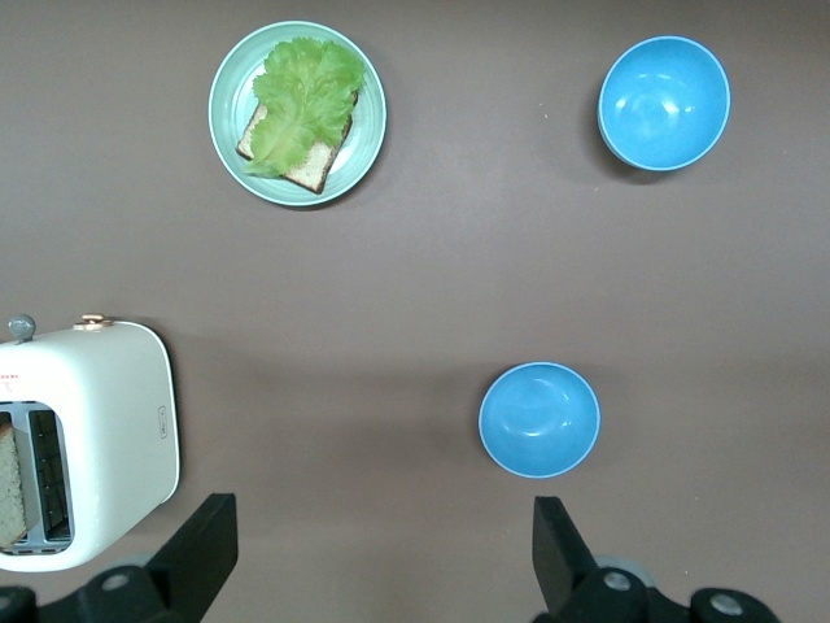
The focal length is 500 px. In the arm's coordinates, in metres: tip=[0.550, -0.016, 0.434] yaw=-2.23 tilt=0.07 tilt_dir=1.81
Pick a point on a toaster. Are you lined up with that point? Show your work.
Toaster: pixel (87, 405)
Going straight down, the gripper lands at: (426, 316)
Gap right in the image ≈ -0.315 m
Gap up in the image ≈ -0.058 m
Image right, in the arm's axes = (cos(yaw), sin(yaw)) = (cos(-2.23), sin(-2.23)) = (-0.612, -0.790)
Image up, in the arm's axes = (-sin(yaw), cos(yaw)) = (0.790, -0.612)
Move = gap right × image right + gap up × image up = -0.315 × (-0.612, -0.790) + (-0.058) × (0.790, -0.612) = (0.147, 0.284) m
Goal = tip + move = (0.550, -0.016) + (0.147, 0.284) = (0.697, 0.268) m
Length of the move = √(0.147² + 0.284²) = 0.320 m
Lined up (within 0.02 m)? 0.320 ≥ 0.02, so no
